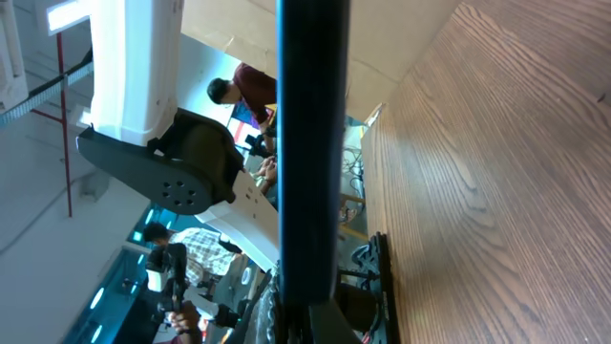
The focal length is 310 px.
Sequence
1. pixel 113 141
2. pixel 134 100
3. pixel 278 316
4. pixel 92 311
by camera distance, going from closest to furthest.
pixel 278 316 < pixel 134 100 < pixel 113 141 < pixel 92 311

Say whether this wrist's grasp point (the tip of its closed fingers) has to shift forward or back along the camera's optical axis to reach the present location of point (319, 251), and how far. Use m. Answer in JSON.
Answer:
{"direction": "back", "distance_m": 0.030}

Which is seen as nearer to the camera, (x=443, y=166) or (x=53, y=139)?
(x=443, y=166)

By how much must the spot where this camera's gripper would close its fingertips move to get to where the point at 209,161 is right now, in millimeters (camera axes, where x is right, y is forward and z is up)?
(-106, 257, 46)

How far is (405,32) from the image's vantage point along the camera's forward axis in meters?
0.725

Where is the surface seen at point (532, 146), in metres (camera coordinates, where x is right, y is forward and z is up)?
(0.275, 0.367, 0.028)

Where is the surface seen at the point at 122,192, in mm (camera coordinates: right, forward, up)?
(-2842, 4864, -348)

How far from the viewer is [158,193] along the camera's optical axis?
0.355m

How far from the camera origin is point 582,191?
29.7cm

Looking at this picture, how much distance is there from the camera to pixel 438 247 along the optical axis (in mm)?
440

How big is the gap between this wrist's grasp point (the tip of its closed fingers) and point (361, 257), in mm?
521

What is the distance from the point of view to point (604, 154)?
0.961 feet

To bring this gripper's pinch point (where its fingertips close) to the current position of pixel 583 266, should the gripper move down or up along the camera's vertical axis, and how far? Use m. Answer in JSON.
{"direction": "down", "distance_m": 0.050}

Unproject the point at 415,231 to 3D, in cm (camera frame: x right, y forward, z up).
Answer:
(18.3, 50.2, -9.9)

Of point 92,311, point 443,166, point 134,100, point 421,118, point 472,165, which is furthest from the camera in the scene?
point 92,311

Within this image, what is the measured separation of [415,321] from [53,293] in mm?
5087

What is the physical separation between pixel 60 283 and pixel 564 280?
5.291 metres

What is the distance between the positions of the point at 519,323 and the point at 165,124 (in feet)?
1.366

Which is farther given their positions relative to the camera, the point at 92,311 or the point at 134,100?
the point at 92,311

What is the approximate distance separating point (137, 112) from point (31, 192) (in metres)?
4.760

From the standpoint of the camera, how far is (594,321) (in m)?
0.252

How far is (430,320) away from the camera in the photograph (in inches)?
15.89

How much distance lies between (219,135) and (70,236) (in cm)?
512.5

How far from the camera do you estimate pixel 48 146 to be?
3.846 m

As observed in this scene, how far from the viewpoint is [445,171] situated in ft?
1.621

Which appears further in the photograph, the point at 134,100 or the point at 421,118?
the point at 421,118

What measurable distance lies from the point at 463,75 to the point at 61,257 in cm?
523.1
